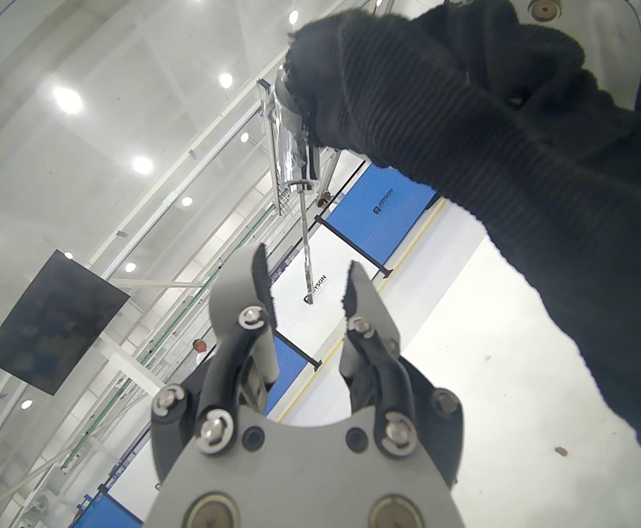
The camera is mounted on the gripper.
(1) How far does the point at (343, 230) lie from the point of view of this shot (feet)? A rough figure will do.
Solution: 10
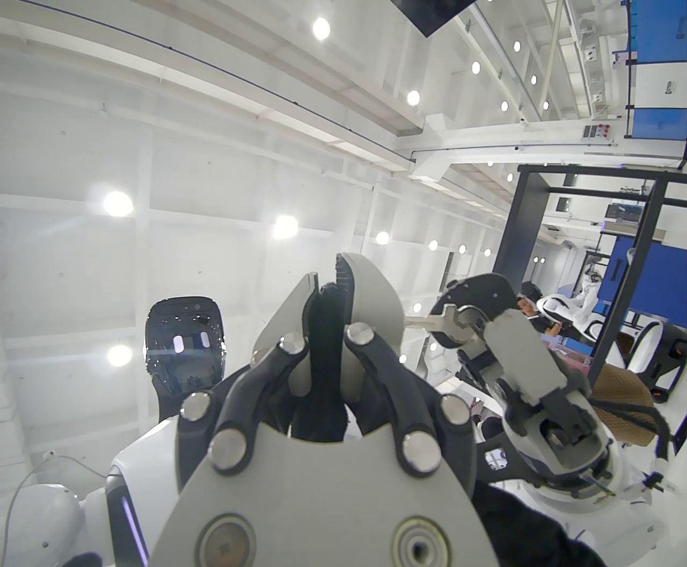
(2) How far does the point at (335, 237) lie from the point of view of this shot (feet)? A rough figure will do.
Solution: 12
